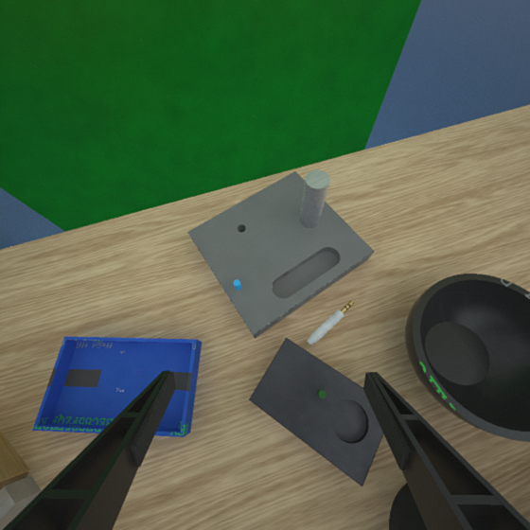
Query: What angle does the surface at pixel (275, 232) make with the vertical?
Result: 90 degrees
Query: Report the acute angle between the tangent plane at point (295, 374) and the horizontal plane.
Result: 0 degrees
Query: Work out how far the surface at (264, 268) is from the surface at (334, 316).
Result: 0.067 m
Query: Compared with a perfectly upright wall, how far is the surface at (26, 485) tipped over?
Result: 0 degrees
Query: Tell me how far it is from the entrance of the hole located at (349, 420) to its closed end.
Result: 0.004 m
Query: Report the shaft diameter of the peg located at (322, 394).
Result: 0.005 m
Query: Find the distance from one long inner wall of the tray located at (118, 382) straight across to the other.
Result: 0.056 m
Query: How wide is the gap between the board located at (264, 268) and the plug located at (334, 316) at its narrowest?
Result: 0.019 m
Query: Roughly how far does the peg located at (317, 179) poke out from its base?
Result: 0.050 m
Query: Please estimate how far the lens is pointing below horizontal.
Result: 66 degrees
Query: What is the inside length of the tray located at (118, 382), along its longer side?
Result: 0.099 m
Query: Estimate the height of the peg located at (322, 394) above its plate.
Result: 0.010 m
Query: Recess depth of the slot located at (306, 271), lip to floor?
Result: 0.008 m
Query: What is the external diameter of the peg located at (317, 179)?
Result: 0.017 m
